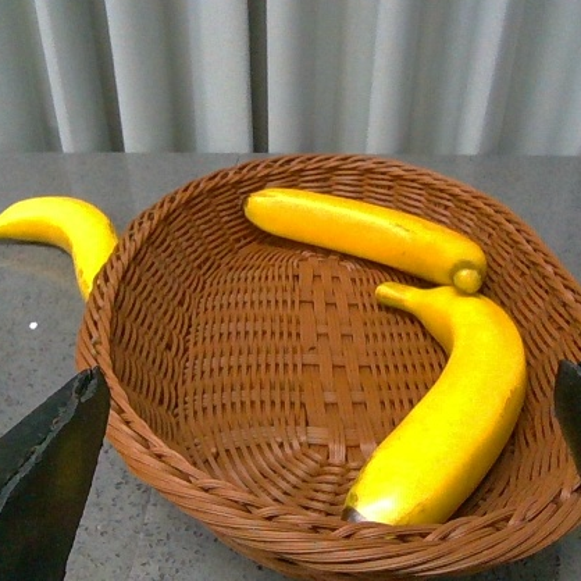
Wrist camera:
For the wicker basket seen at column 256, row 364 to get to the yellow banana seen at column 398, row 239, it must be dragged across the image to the right.
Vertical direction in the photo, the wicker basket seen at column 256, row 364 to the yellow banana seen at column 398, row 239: up.
